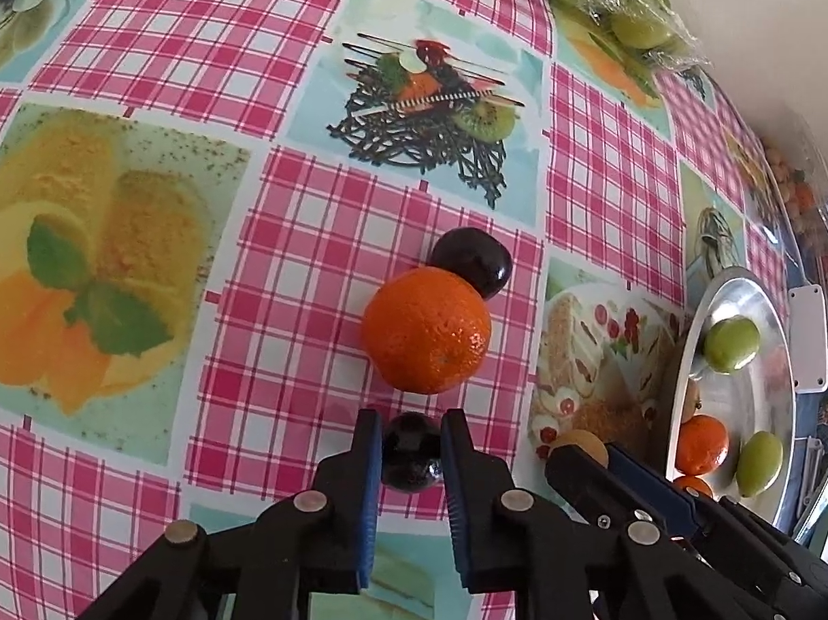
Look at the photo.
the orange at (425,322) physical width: 3.8 cm
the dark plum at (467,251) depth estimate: 13.9 cm
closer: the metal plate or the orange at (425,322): the orange
